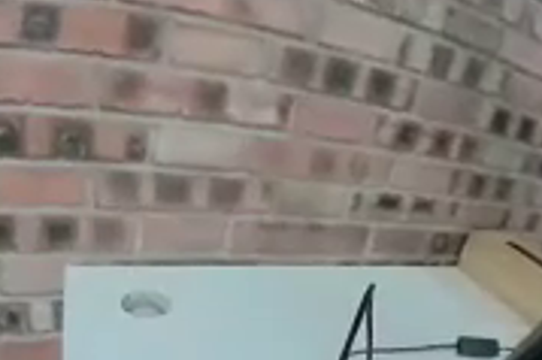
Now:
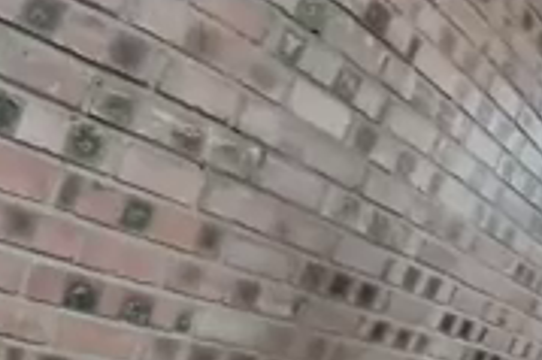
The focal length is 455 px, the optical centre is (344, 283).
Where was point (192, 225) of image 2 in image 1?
[115, 20]
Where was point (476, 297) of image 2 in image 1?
[536, 87]
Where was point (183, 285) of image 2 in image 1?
[123, 101]
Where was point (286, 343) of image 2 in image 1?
[280, 158]
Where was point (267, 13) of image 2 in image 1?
out of view
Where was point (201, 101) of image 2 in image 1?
out of view
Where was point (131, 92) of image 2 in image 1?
out of view
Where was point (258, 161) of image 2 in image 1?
out of view
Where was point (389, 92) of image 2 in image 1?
out of view
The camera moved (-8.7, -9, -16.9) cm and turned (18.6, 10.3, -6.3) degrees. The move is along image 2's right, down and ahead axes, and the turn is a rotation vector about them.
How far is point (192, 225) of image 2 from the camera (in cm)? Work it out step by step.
Match in image 1: (115, 20)
Lens distortion: too large to triangulate
Estimated depth ≈ 61.5 cm
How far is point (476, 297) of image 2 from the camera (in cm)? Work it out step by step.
Match in image 1: (536, 87)
Lens distortion: too large to triangulate
Estimated depth ≈ 104.4 cm
